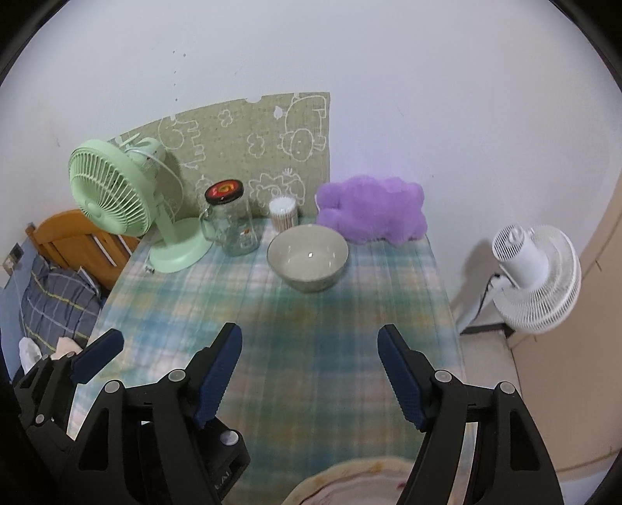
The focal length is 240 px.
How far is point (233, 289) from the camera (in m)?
0.41
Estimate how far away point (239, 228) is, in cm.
41.1
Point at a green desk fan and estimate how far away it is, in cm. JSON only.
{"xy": [115, 192], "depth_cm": 25.2}
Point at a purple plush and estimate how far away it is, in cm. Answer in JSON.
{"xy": [364, 207], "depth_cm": 42.2}
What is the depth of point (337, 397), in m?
0.28
